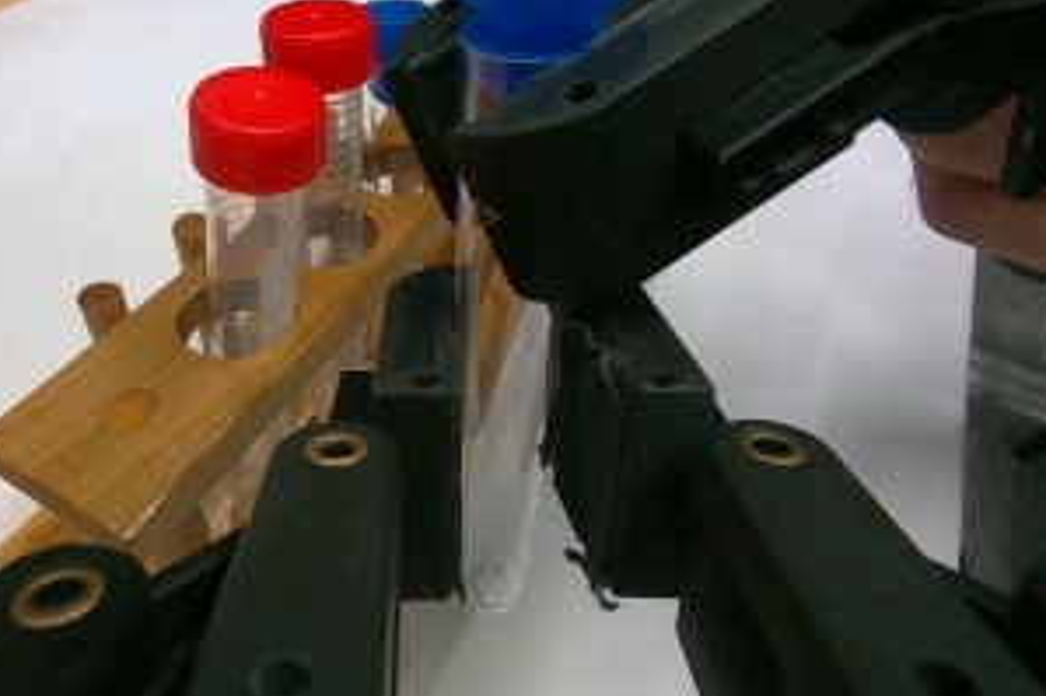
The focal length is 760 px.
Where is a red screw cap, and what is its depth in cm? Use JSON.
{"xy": [253, 103], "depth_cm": 11.4}
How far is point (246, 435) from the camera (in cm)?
13.5
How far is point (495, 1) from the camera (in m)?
0.061
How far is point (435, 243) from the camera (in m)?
0.180
